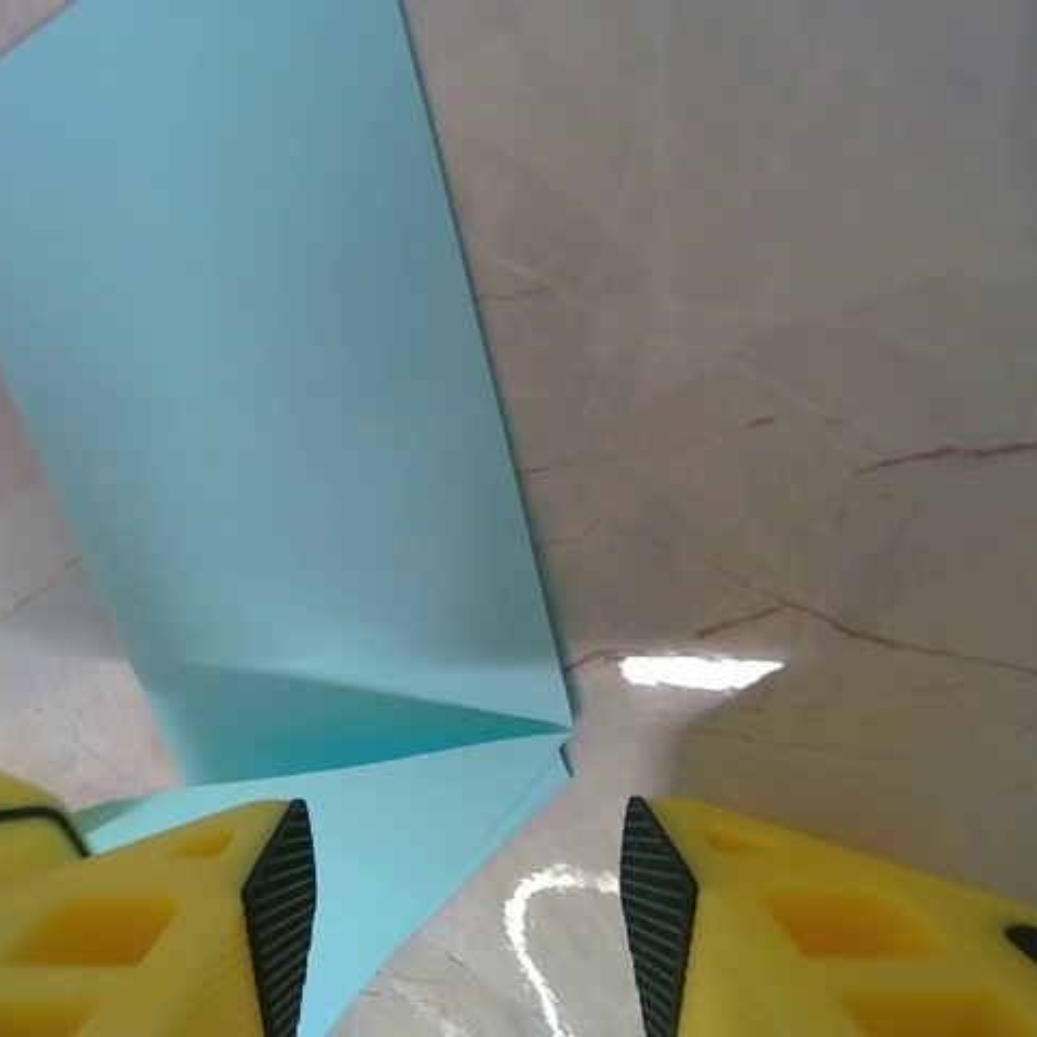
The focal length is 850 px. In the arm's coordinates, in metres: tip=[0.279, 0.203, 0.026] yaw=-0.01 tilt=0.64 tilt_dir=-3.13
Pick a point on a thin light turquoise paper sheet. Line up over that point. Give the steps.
Thin light turquoise paper sheet: at (186, 195)
Spot straight below the gripper: (547, 754)
Error right in the picture ≈ -0.053 m
Error up in the picture ≈ 0.062 m
Picture right, in the arm's axes = (cos(yaw), sin(yaw)) = (cos(-0.01), sin(-0.01)) = (1.000, -0.010)
Picture up, in the arm's axes = (-sin(yaw), cos(yaw)) = (0.010, 1.000)
Move = error right × picture right + error up × picture up = -0.053 × (1.000, -0.010) + 0.062 × (0.010, 1.000) = (-0.052, 0.063) m
Target = tip + move = (0.279, 0.203) + (-0.052, 0.063) = (0.227, 0.266) m
Distance to move = √((-0.052)² + 0.063²) = 0.082 m
Lined up already (within 0.02 m)? 0.082 ≥ 0.02, so no
